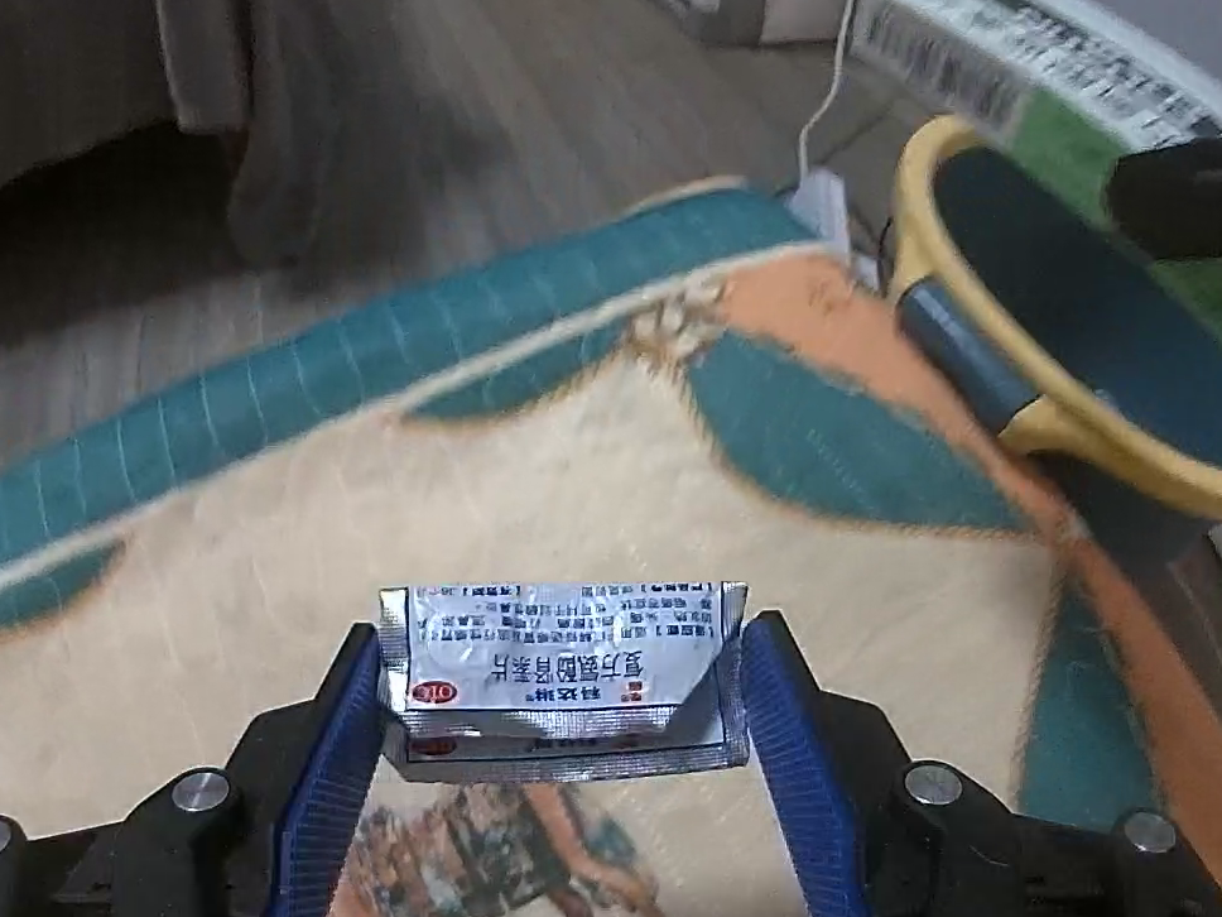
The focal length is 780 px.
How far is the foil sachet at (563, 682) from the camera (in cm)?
11.8
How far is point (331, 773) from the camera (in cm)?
8.3
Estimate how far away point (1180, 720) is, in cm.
19.4
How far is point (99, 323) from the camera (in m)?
0.63
